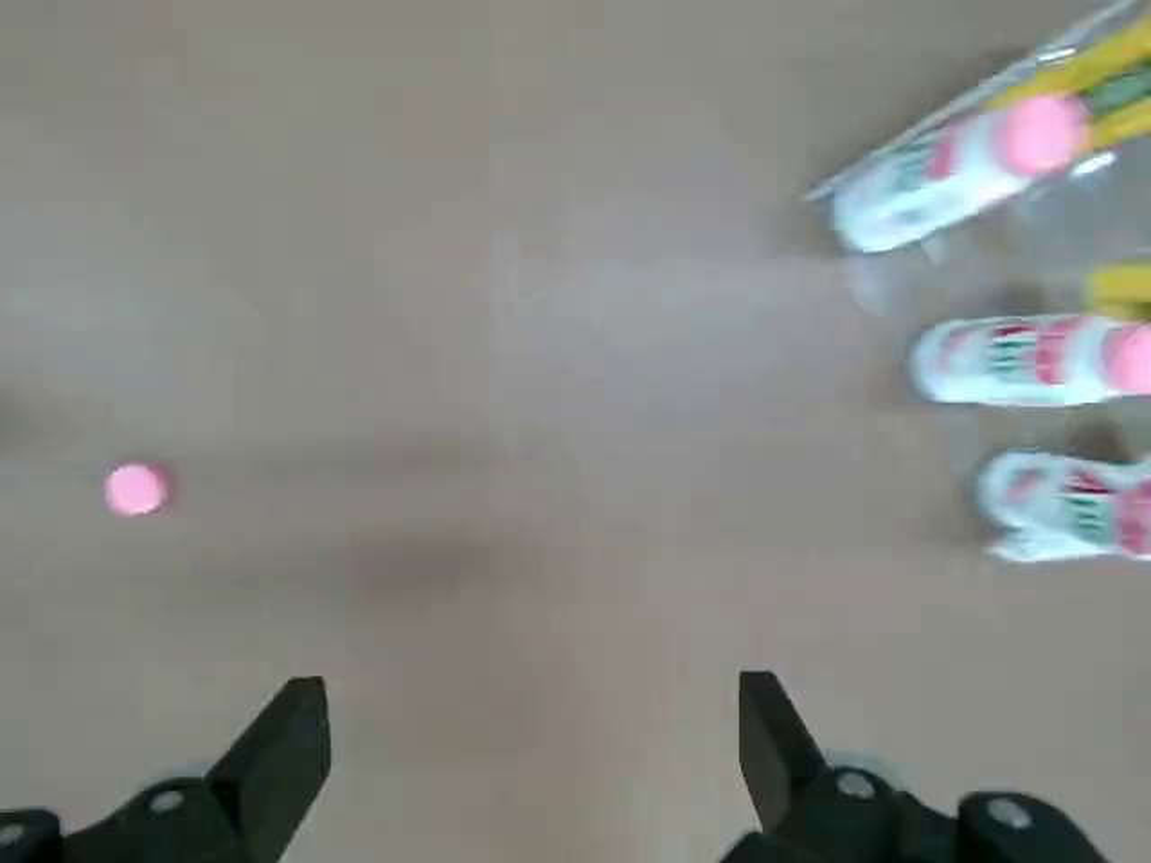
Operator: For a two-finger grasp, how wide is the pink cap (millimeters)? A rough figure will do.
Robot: 47 mm
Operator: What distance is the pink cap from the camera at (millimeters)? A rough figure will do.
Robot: 545 mm
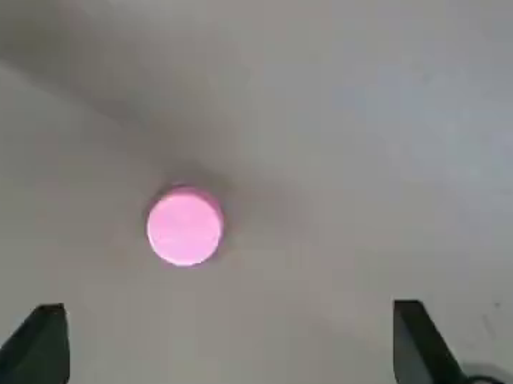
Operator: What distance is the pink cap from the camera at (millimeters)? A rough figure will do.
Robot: 290 mm
